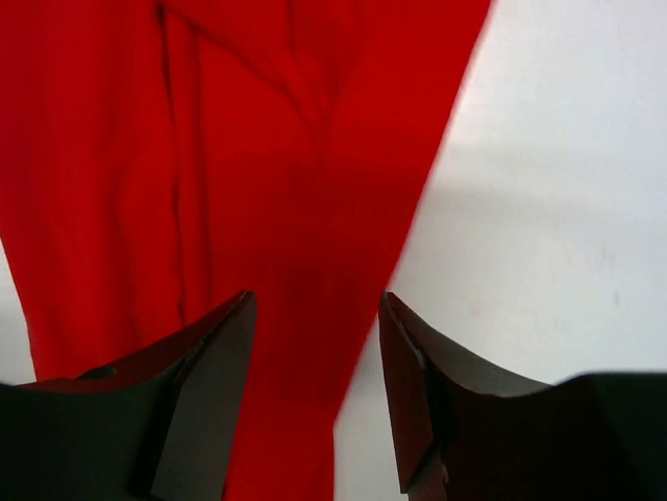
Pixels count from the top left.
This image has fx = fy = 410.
1. How far from the camera would you say point <504, 387> is?
Approx. 6.6 cm.
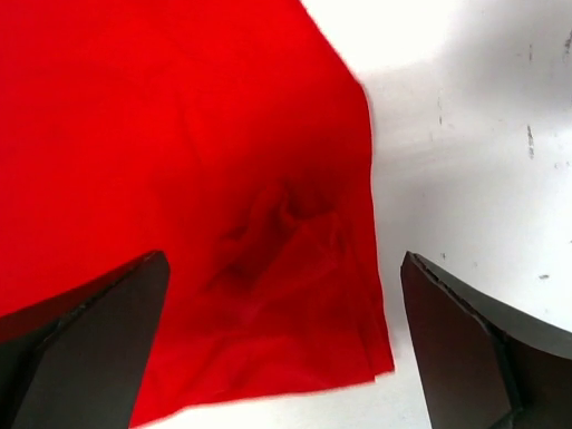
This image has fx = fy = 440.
2. How far from the camera would you say point <5, 120> is?
Approx. 20.7 cm.
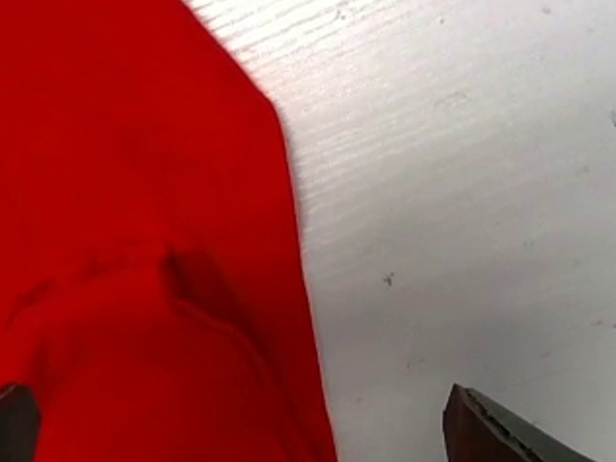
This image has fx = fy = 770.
3. How far from the camera would you say point <484, 112> is?
Approx. 21.7 cm.
